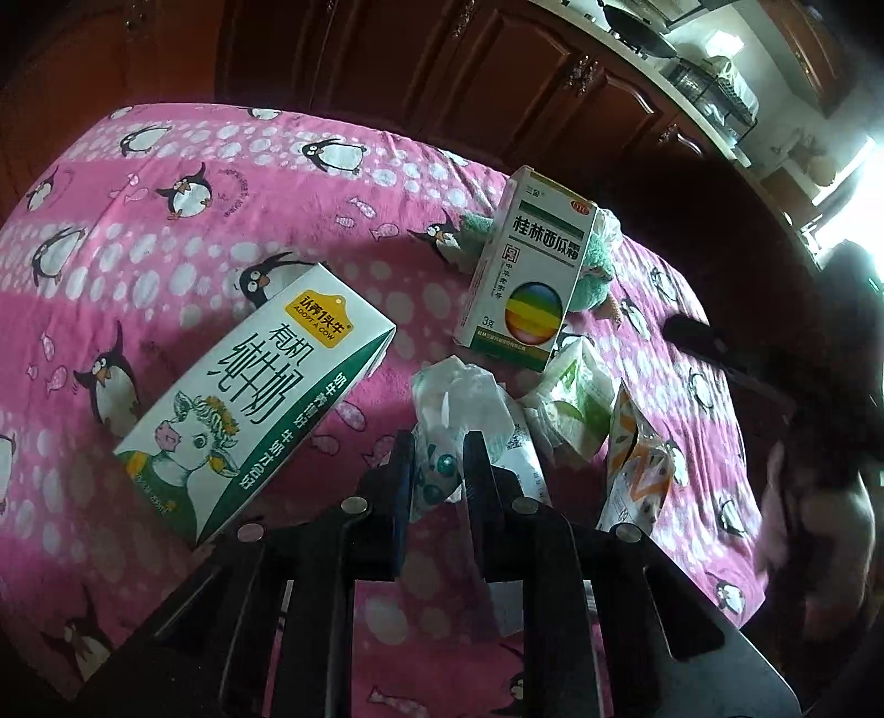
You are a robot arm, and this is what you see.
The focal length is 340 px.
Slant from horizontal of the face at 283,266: 0 deg
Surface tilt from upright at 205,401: 88 deg
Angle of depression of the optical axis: 57 deg
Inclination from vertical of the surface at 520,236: 50 deg
